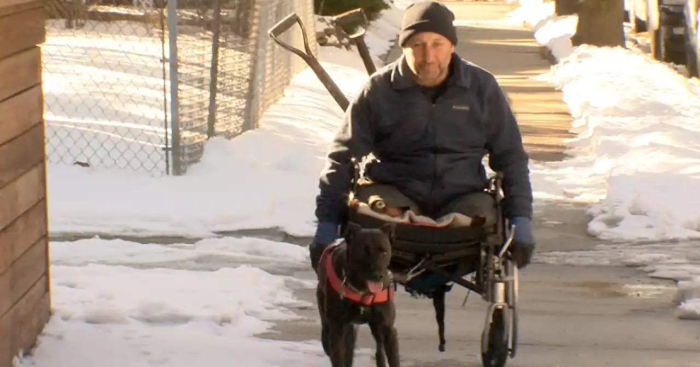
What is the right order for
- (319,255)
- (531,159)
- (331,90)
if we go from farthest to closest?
(531,159)
(331,90)
(319,255)

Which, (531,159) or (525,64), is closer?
(531,159)

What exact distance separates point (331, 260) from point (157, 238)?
20.7ft

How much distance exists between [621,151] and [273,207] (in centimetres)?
577

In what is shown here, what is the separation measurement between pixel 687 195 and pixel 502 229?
786 cm

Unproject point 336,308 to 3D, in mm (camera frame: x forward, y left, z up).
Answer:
(8117, 47, -444)

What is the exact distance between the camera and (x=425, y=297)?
11.2 metres

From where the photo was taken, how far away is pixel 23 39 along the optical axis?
9.38 m

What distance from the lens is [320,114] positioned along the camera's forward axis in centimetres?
2434

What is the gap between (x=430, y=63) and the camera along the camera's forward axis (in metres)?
9.02

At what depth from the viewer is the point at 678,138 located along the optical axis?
855 inches

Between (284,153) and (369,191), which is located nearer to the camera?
(369,191)

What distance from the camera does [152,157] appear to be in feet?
63.3

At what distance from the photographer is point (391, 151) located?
9391mm

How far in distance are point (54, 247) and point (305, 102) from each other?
12.1 metres

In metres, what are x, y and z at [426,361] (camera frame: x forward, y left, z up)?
(9.94, -0.33, -0.77)

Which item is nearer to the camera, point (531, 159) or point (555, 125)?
point (531, 159)

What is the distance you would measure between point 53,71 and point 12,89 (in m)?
19.9

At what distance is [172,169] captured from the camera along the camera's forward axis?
57.0 feet

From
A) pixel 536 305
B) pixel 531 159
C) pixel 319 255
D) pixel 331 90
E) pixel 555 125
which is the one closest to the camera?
pixel 319 255

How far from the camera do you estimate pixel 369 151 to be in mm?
9352

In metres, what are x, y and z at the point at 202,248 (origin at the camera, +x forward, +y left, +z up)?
(13.87, 0.89, -0.39)

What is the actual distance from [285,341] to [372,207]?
170cm
